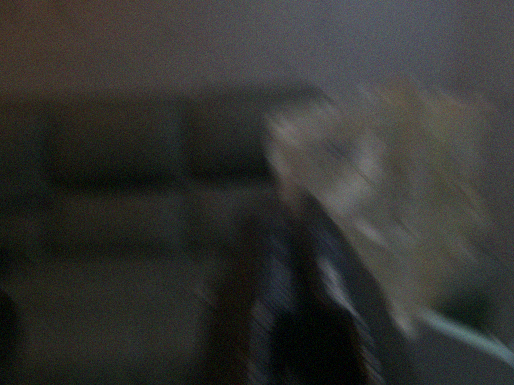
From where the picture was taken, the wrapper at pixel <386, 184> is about 148 millimetres away.
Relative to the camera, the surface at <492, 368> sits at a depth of 412 millimetres.
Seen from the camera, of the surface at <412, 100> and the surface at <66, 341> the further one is the surface at <66, 341>.
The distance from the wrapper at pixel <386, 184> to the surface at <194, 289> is 837 millimetres.
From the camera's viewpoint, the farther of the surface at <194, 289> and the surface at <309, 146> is the surface at <194, 289>.
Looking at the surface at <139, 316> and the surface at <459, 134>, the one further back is the surface at <139, 316>.
